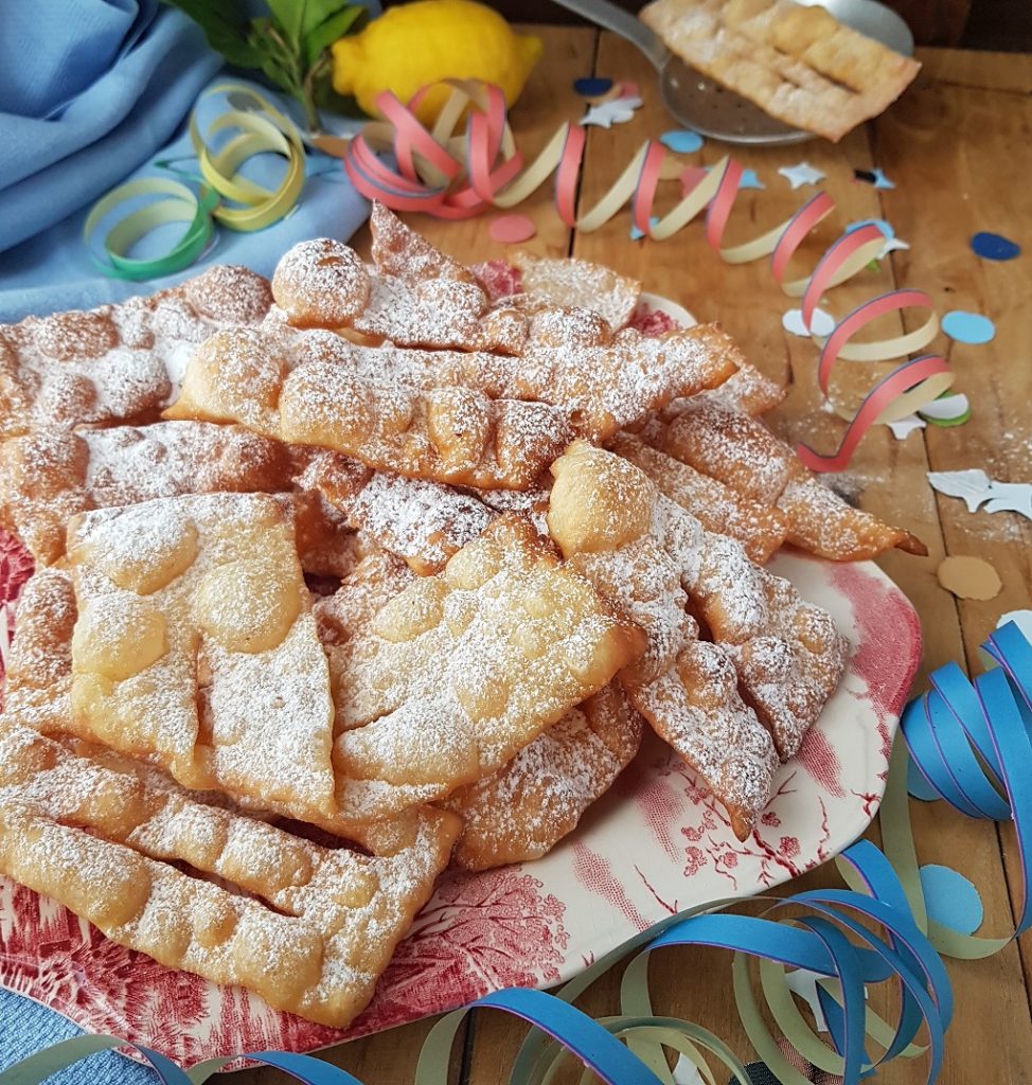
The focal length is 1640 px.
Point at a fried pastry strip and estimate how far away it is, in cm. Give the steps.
Position in the image: (371, 415)
Edges: (185, 376), (553, 455)
Size in the image = sqrt((553 - 185)^2 + (455 - 376)^2) = 376 px
True size: about 10.3 cm
Distance = focal length * true size / size in the image = 1640 * 10.3 / 376 = 44.9 cm
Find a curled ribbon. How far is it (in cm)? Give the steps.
Position in the image: (509, 179)
Edges: (378, 105), (952, 374)
Size in the image = sqrt((952 - 378)^2 + (374 - 105)^2) = 634 px
True size: about 25.3 cm
Distance = focal length * true size / size in the image = 1640 * 25.3 / 634 = 65.4 cm
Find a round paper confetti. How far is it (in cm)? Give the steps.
Position in the image: (950, 899)
Edges: (924, 866), (977, 929)
Size in the image = sqrt((977 - 924)^2 + (929 - 866)^2) = 82 px
True size: about 2.2 cm
Distance = focal length * true size / size in the image = 1640 * 2.2 / 82 = 44.0 cm
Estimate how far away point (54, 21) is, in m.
0.64
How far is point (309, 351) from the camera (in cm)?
45.9
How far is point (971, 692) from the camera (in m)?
0.45
